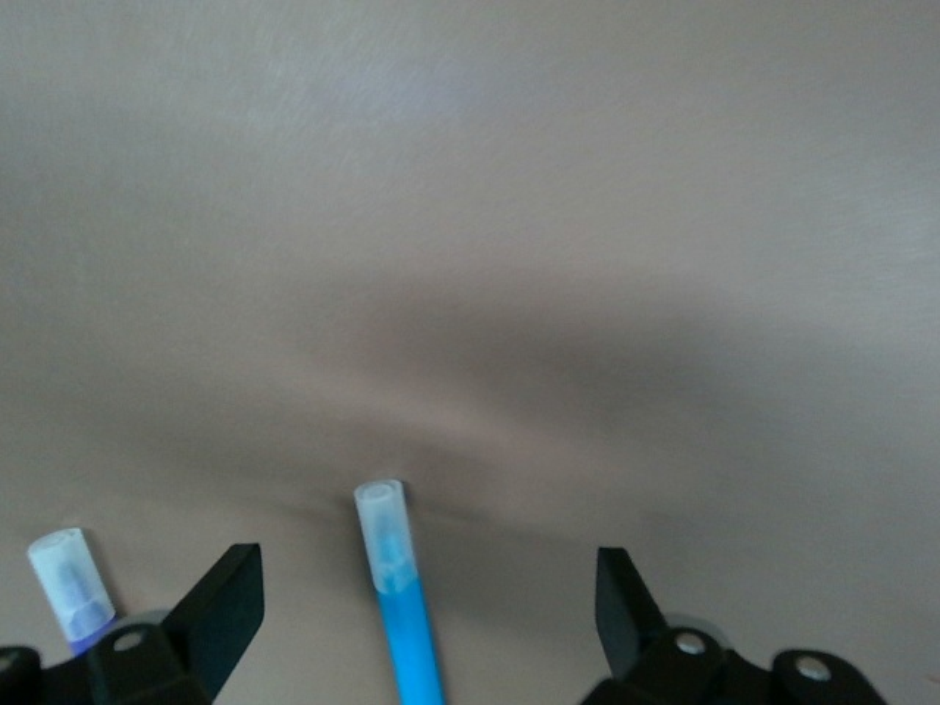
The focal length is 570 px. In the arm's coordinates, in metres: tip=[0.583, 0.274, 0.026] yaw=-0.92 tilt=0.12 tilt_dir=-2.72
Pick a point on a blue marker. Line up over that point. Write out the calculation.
Blue marker: at (379, 500)
Going straight down, the gripper lands at: (443, 509)
Offset right in the picture ≈ -0.020 m
Offset up in the picture ≈ 0.007 m
Picture right, in the arm's axes = (cos(yaw), sin(yaw)) = (cos(-0.92), sin(-0.92)) = (0.606, -0.796)
Picture up, in the arm's axes = (-sin(yaw), cos(yaw)) = (0.796, 0.606)
Move = offset right × picture right + offset up × picture up = -0.020 × (0.606, -0.796) + 0.007 × (0.796, 0.606) = (-0.007, 0.020) m
Goal = tip + move = (0.583, 0.274) + (-0.007, 0.020) = (0.576, 0.294) m
Distance to move = √((-0.007)² + 0.020²) = 0.021 m
Already lined up (within 0.02 m)? 0.021 ≥ 0.02, so no
